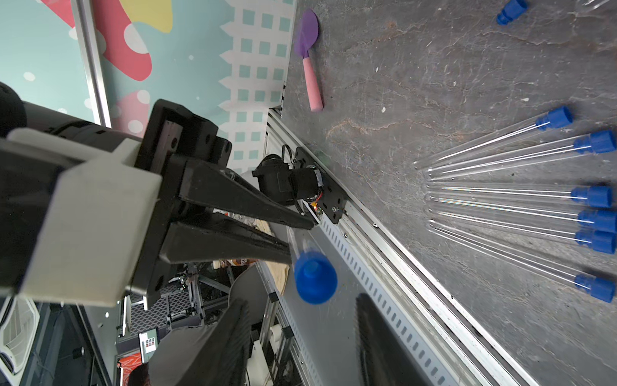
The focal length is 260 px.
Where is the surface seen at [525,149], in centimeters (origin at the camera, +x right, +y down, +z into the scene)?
(20.6, -4.0, 24.9)

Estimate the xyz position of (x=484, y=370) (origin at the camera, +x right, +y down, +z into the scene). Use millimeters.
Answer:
(203, 190, 320)

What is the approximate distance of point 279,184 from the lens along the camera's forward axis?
1.556ft

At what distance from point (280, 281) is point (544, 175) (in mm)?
692

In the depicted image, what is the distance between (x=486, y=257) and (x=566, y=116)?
149 millimetres

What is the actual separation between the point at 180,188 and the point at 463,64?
312 mm

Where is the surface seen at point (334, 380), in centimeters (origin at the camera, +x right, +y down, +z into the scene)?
(5.6, 39.4, 61.5)

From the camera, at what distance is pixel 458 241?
318 millimetres

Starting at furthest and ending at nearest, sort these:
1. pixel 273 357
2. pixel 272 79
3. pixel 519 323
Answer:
pixel 273 357
pixel 272 79
pixel 519 323

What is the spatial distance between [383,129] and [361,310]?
32.5cm

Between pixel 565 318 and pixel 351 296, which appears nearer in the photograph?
pixel 565 318

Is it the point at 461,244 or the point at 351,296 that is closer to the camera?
the point at 461,244

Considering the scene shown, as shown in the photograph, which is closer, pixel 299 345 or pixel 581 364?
pixel 581 364

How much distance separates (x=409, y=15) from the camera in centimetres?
32.7

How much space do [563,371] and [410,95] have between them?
30.4cm

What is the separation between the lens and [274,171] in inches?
18.84

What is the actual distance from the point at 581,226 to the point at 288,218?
24.8 centimetres

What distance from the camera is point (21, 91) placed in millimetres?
470

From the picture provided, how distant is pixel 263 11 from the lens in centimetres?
60.4

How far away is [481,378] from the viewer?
32.4 cm

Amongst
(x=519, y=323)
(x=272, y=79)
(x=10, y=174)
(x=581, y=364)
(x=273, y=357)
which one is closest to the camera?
(x=10, y=174)

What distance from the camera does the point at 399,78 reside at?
35.5cm

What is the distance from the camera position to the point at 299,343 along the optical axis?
753mm
